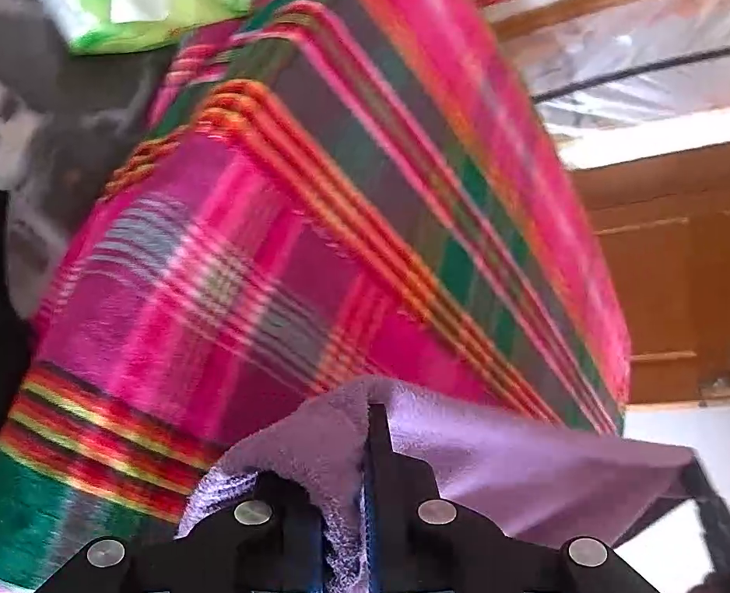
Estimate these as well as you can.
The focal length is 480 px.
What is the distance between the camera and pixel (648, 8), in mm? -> about 1101 millimeters
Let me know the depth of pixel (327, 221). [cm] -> about 19.9 centimeters
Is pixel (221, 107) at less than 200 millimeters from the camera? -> yep
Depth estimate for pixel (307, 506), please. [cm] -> about 8.7 centimeters
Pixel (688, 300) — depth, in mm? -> about 1170 millimeters
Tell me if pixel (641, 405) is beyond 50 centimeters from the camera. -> yep
